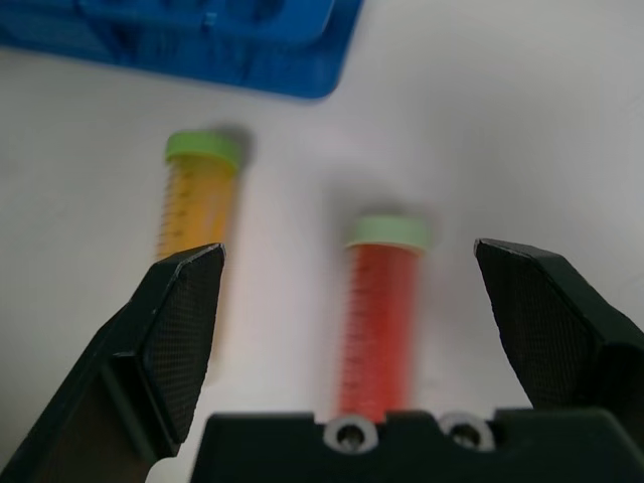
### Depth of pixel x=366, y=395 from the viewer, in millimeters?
153mm

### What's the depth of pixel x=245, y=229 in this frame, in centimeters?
18.7cm

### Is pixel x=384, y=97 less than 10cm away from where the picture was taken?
no

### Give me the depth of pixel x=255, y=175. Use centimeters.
19.4cm

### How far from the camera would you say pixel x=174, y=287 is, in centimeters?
7.2cm

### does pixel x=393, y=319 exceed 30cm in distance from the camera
no

